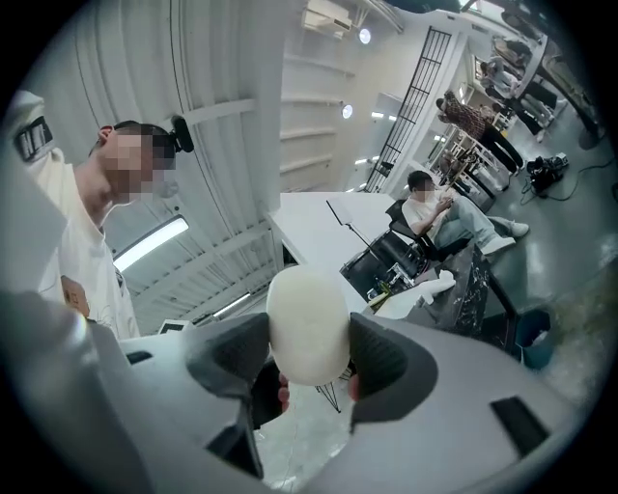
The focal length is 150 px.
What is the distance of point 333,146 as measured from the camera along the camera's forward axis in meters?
6.667

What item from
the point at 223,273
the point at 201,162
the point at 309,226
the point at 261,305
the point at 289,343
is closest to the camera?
the point at 289,343

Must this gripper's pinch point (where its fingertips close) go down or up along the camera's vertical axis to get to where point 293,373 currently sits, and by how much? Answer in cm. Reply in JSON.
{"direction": "down", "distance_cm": 3.6}

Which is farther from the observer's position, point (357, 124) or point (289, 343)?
point (357, 124)

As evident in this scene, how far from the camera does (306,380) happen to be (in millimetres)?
79

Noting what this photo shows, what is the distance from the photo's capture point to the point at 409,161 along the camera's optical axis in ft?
14.863

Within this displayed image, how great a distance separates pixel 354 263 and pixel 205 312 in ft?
13.474

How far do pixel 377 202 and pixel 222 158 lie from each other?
12.706ft

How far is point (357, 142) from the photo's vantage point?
19.285 ft

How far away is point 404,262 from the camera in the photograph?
2234 mm

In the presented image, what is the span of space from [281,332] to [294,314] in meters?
0.016

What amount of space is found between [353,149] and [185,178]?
7318mm

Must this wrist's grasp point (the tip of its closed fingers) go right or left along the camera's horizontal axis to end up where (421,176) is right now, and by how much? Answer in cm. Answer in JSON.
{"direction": "right", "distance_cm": 108.5}

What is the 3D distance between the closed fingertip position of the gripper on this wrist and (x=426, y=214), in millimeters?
1505

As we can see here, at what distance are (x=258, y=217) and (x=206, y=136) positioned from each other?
158.6 centimetres

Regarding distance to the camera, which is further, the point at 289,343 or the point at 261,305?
the point at 261,305

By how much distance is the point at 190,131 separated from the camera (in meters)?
0.951

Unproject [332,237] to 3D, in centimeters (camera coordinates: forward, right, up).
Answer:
(236.1, 41.5, 11.5)

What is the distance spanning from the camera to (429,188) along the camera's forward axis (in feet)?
3.583

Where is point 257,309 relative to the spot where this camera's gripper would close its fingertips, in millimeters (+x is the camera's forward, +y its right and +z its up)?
(4408, -1660, -2103)

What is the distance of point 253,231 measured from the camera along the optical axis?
2.559 m

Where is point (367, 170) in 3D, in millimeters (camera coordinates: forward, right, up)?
(6894, 3170, 3937)

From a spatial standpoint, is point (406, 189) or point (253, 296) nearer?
point (253, 296)

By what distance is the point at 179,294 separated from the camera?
2.433 m

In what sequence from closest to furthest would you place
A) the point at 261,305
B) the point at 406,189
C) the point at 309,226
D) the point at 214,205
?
the point at 214,205, the point at 309,226, the point at 261,305, the point at 406,189

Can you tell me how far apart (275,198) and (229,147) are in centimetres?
93.3

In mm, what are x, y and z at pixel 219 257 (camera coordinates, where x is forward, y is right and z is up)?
(2268, -1489, -209)
